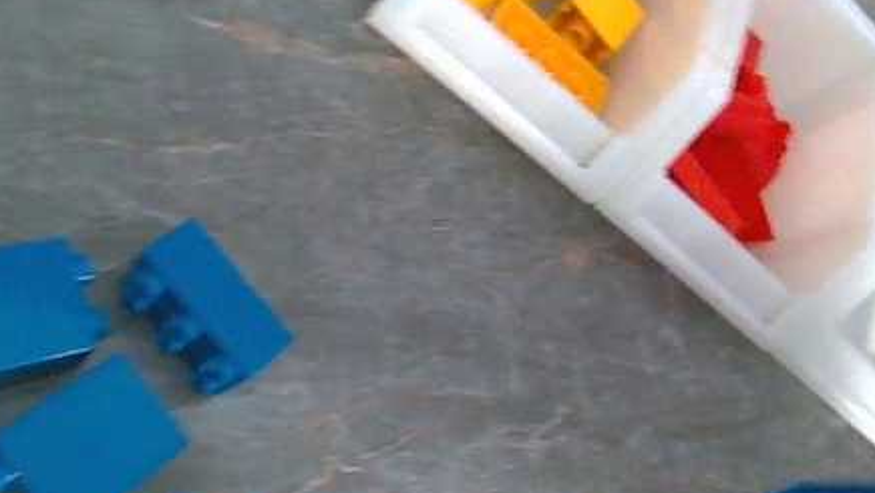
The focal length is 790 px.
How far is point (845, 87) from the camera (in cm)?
43.2
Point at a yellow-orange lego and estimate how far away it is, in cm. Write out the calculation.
Location: (515, 17)
Opposite edges: (499, 4), (607, 101)
Size in pixels = sqrt((607 - 499)^2 + (101 - 4)^2) = 145 px
True size ≈ 6.5 cm
Distance = focal length * true size / size in pixels = 790 * 6.5 / 145 = 35.4 cm
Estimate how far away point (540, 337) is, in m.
0.337
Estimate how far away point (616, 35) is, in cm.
36.5
